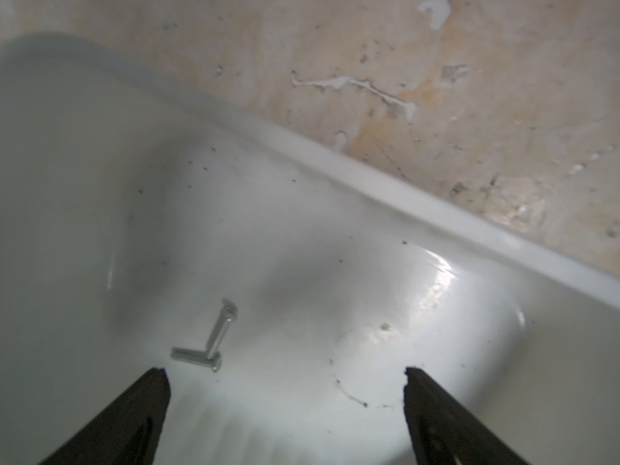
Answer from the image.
What is the depth value of the surface at (187, 342)? Reply in plain English.
The surface at (187, 342) appears at a camera distance of 155 mm.

How far away from the viewer does the surface at (311, 422) sit? Reply in plain English.
In camera coordinates, the surface at (311, 422) has a depth of 152 mm.

How far into the scene is the surface at (566, 243), counting from the camera? Reply in plain English.
The surface at (566, 243) sits 118 mm from the camera.

I want to know how far the surface at (310, 73) is from the camera. Reply in plain English.
Looking through the camera, the surface at (310, 73) is about 118 mm away.

Looking at this photo, what's the depth of the surface at (98, 27)? Reply in plain English.
Judging by eye, the surface at (98, 27) is 126 mm from the camera.

How far off is the surface at (419, 298) from whoever took this picture? Reply in plain English.
The distance from the camera to the surface at (419, 298) comes out to 130 mm.

Would you say the surface at (542, 125) sits under 46 mm away from the camera? Write 1 for yes and 0 for no.
0

Find the distance between the surface at (419, 298) and the surface at (187, 342). Reply in plain English.
Measured point to point, the surface at (419, 298) and the surface at (187, 342) are 135 mm apart.

